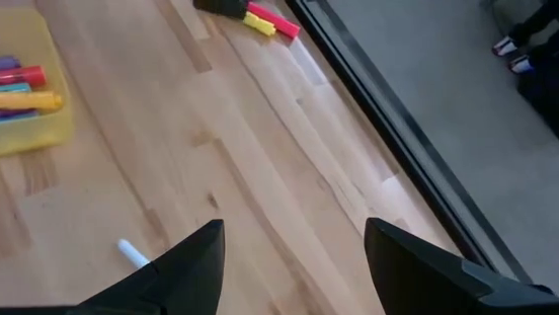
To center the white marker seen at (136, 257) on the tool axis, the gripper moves 14.3 cm to the left and 12.8 cm down.
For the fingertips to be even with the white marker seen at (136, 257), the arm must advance 17.9 cm.
